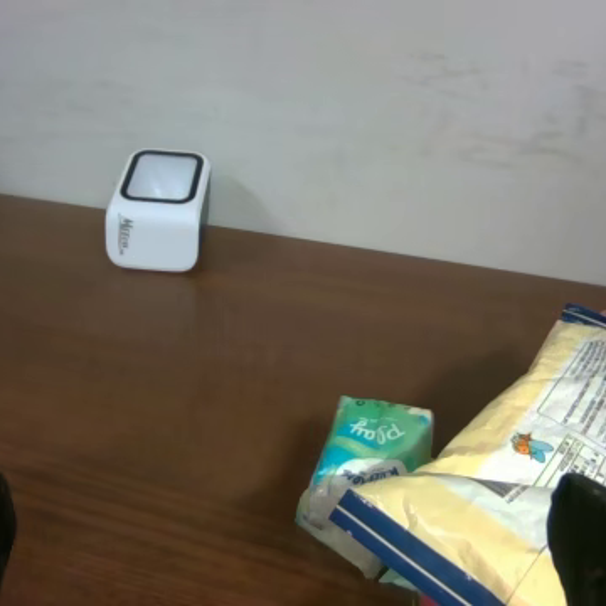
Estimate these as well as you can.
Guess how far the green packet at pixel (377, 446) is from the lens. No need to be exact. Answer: around 268 mm
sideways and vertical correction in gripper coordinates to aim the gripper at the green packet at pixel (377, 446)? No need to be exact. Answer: right 48 mm / down 105 mm
